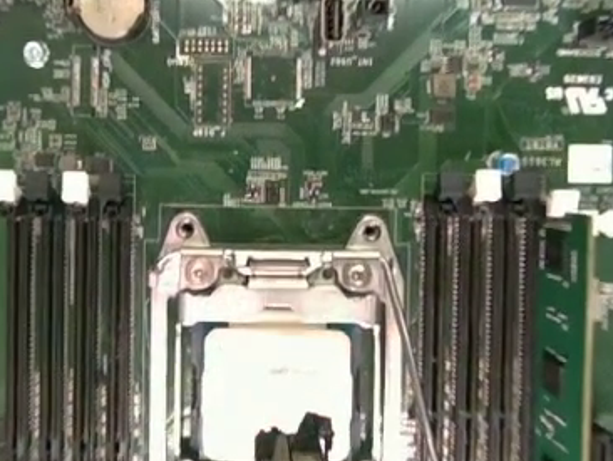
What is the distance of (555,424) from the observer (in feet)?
0.639

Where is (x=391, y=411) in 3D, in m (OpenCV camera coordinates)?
(0.025, 0.054, 0.207)

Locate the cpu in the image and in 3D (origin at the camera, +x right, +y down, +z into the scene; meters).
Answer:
(278,379), at (-0.008, 0.043, 0.198)

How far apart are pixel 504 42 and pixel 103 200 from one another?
0.129 m

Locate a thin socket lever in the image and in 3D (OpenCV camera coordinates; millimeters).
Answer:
(417, 398), at (33, 50, 208)

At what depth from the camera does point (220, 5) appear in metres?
0.196

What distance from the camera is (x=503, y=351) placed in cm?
20.7

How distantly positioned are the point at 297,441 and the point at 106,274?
0.082m

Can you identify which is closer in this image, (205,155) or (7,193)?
(7,193)

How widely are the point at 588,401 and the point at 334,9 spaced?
0.125 metres

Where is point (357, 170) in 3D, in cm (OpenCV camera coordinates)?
(1.5, -1.9, 20.3)

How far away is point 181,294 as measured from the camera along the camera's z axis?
0.196 metres

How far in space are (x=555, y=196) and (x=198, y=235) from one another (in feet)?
0.334

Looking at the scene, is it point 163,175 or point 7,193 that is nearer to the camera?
point 7,193

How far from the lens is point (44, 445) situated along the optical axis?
0.198 meters

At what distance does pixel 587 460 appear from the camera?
0.181 meters

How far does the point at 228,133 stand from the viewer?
0.199 meters

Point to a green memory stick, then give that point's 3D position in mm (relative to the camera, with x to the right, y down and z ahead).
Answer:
(561,357), at (69, 34, 190)

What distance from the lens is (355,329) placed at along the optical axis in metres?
0.201
